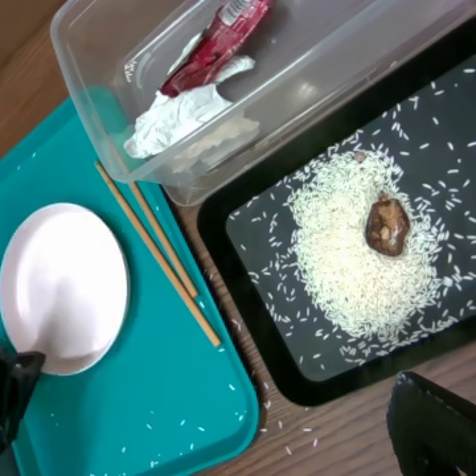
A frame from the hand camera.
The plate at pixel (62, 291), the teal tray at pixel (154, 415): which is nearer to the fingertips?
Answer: the teal tray
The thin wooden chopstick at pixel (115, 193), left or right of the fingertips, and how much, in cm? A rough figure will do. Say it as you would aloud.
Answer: left seven centimetres
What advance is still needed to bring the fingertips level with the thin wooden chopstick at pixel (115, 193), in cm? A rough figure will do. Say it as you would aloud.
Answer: thirty-seven centimetres
